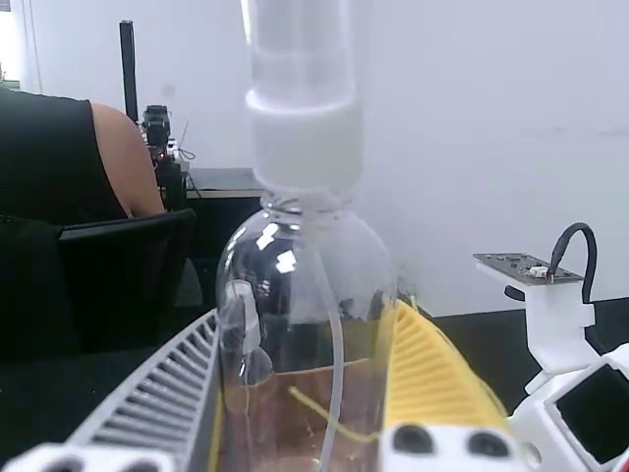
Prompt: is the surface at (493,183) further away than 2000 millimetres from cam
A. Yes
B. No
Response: B

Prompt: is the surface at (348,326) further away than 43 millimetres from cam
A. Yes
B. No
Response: A

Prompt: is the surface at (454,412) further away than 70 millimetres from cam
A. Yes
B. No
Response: A

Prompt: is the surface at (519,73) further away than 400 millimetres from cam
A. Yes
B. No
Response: A

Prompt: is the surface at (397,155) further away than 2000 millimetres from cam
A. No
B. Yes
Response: A

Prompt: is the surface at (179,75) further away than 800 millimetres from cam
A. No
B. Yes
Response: B

